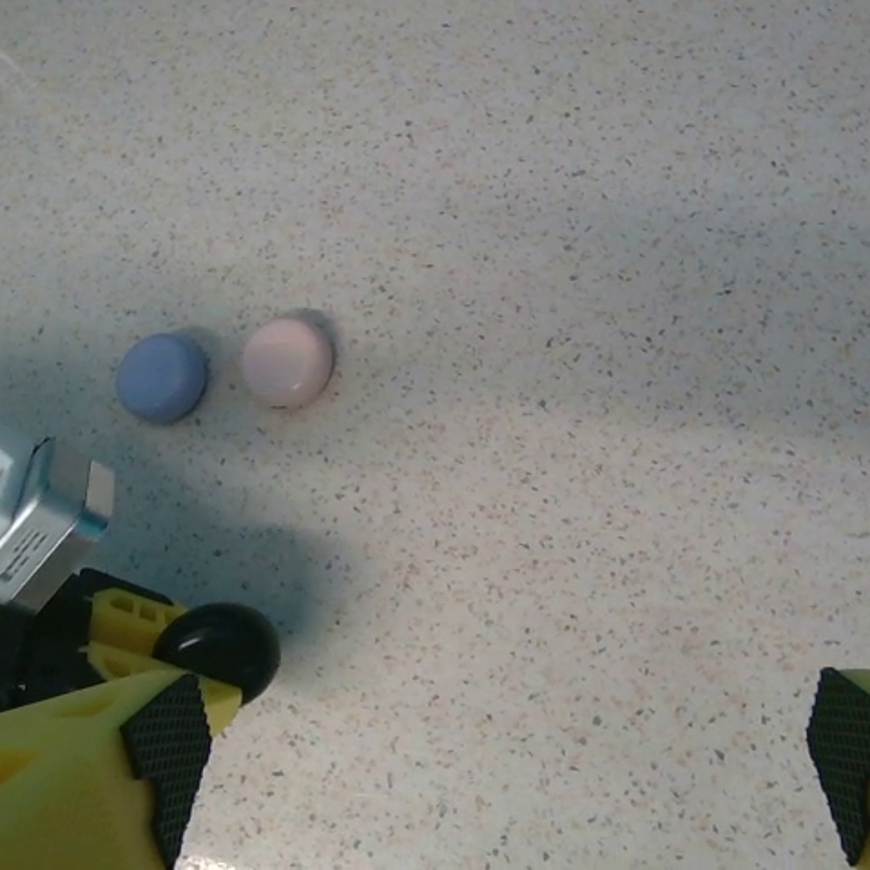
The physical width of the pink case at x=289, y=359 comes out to 2.0 inches.
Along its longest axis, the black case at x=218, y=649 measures 1.7 inches.
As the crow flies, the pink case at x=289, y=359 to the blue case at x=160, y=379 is 3.0 inches.
